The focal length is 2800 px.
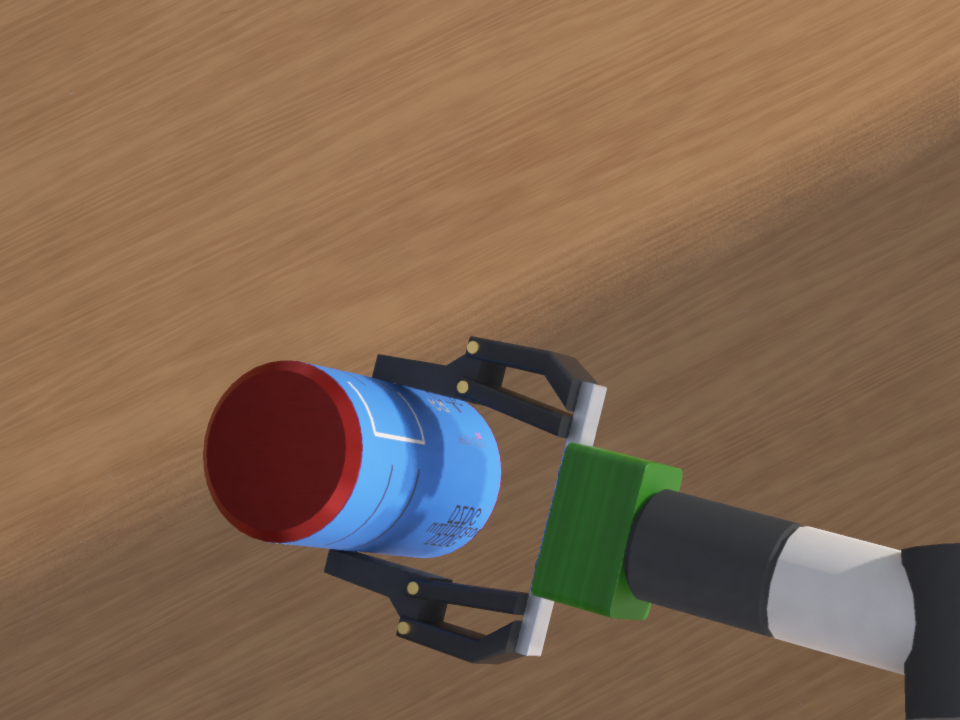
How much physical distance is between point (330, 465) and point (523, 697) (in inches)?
42.64

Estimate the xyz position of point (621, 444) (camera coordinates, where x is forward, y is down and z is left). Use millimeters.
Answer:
(2084, 63, -105)

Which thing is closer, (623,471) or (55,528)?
(623,471)

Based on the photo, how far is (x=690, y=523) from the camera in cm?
97.9

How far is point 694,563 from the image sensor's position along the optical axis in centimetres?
97.3

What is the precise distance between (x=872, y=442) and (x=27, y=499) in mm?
628

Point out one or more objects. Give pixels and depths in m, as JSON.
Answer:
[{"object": "can", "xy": [349, 462], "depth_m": 0.993}]

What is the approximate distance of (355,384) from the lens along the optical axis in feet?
3.333

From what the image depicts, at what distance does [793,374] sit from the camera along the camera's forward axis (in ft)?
6.868

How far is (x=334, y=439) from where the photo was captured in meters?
0.995

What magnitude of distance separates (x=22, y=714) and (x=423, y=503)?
3.518ft

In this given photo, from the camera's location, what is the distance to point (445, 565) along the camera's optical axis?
2069 millimetres

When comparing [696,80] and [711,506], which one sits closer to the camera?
[711,506]

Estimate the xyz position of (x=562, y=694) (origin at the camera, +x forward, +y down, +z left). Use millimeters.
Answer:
(2054, 245, -60)

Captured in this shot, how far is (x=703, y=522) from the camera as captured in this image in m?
0.977

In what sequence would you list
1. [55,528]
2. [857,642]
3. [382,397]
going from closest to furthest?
[857,642]
[382,397]
[55,528]

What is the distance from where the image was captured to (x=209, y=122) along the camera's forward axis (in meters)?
2.120

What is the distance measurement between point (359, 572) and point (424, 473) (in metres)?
0.044
